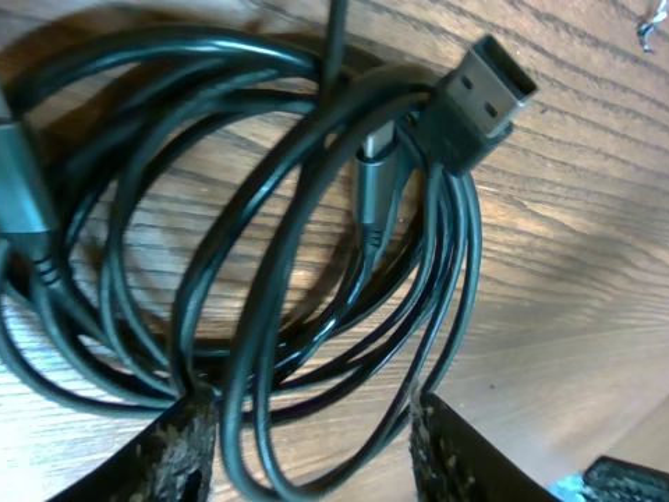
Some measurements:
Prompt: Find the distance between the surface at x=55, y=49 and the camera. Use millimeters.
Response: 79

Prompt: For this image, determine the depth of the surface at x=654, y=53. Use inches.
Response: 6.4

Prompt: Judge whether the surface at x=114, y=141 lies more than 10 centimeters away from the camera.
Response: no

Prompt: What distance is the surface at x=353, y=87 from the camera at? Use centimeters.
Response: 8.1

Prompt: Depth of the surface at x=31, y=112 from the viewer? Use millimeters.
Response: 82

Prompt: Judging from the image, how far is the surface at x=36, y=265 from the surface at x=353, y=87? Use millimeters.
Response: 70

